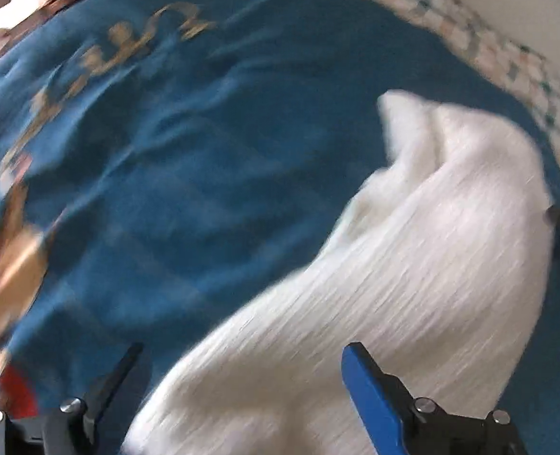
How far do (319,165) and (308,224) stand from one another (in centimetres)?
6.2

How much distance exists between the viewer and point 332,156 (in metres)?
0.283

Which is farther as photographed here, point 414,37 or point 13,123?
point 414,37

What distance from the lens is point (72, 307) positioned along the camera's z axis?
0.191 metres

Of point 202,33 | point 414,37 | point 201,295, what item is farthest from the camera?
point 414,37

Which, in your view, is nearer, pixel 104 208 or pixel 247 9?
pixel 104 208

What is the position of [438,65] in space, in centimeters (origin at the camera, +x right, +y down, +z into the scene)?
(28.2, -28.7, 40.7)

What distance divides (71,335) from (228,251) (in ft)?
0.494

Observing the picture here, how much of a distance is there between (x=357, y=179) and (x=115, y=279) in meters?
0.235

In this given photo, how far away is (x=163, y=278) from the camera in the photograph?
21.8cm

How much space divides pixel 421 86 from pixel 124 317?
1.495 ft

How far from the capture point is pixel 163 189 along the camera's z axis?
240 millimetres

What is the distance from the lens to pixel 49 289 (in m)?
0.190

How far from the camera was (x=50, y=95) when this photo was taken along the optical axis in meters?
0.241

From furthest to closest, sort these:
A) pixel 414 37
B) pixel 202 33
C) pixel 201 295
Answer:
1. pixel 414 37
2. pixel 202 33
3. pixel 201 295

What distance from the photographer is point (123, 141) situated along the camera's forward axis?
0.243 metres

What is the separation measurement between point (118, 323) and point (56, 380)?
0.262 feet

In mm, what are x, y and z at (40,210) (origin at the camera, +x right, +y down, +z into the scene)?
(-216, -23, 207)

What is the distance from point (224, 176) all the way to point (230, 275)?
0.285 ft

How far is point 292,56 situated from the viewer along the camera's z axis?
1.042 feet

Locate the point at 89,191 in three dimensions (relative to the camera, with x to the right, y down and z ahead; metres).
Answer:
(-0.167, -0.037, 0.224)

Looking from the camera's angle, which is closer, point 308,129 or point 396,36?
point 308,129

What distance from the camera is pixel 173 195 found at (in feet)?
0.789
